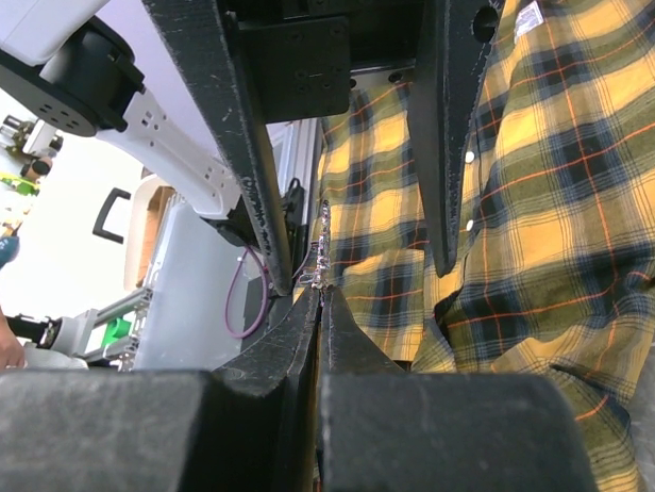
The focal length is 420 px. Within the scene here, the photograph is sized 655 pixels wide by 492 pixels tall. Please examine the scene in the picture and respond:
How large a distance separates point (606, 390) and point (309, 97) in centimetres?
28.3

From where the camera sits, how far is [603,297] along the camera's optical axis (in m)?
0.32

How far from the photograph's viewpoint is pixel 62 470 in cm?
3.0

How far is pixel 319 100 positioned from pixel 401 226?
1.213ft

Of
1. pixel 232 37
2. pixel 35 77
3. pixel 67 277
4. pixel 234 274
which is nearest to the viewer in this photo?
pixel 232 37

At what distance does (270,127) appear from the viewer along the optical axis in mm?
922

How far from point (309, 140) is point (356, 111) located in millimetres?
135

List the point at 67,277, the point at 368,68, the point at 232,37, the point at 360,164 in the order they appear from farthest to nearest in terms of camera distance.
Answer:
the point at 67,277, the point at 360,164, the point at 368,68, the point at 232,37

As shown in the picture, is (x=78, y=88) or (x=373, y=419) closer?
(x=373, y=419)

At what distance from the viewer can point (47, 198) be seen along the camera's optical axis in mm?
2224

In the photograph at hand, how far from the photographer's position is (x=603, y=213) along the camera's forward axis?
13.25 inches

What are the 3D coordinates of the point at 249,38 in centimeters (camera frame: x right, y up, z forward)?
(-2.6, 6.9, 13.8)

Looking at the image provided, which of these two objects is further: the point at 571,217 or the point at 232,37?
the point at 571,217

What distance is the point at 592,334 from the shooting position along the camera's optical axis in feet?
0.99

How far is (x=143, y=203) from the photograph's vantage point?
135.0 cm

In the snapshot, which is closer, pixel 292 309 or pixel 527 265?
pixel 292 309

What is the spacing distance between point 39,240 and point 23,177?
0.57 meters

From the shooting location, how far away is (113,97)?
16.00 inches

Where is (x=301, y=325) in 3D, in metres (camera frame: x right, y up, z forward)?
(-0.006, -0.020, 0.104)

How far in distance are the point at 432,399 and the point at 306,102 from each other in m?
0.15

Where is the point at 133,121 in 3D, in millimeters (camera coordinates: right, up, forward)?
(-199, 127, 431)

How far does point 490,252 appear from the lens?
0.39 metres

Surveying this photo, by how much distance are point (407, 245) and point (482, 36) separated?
395 millimetres
